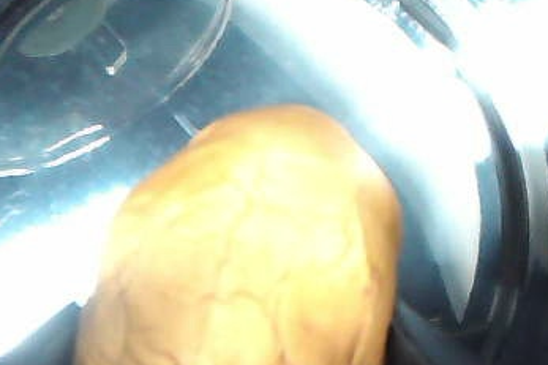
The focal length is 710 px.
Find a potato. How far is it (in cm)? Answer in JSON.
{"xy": [237, 318], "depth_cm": 9.3}
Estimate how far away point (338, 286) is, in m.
0.098
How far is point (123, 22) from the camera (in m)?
0.167
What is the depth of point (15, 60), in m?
0.167
